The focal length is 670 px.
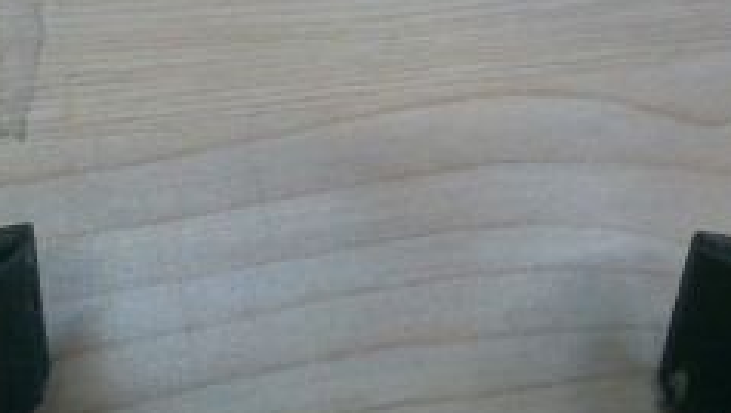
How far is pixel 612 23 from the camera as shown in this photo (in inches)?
6.33

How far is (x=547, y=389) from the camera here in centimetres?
12.3

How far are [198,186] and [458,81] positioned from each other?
0.195 feet

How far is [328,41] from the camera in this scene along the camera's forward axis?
14.6cm

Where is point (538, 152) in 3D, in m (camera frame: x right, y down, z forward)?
(0.035, -0.011, 0.143)

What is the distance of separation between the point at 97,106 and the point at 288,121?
0.039 m

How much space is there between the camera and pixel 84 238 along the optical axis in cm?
12.0

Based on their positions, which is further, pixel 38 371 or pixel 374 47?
pixel 374 47

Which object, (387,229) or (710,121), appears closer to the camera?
(387,229)

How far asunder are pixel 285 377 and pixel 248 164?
0.138 ft

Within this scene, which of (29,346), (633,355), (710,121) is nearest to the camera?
(29,346)

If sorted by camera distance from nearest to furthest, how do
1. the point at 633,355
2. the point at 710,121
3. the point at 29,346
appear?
1. the point at 29,346
2. the point at 633,355
3. the point at 710,121

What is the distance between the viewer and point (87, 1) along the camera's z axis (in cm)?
14.2

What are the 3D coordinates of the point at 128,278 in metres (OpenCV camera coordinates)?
(-0.044, 0.013, 0.118)

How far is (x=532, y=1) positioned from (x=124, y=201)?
0.102m

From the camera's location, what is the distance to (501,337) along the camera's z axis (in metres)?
0.126

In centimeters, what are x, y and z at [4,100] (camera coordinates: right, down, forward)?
(-7.3, -2.2, 12.9)

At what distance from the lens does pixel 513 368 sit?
0.406 feet

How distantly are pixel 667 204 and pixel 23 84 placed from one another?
0.134m

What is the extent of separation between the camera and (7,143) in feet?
0.411

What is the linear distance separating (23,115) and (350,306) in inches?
2.96

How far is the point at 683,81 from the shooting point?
0.157 meters

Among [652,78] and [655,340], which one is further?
[652,78]
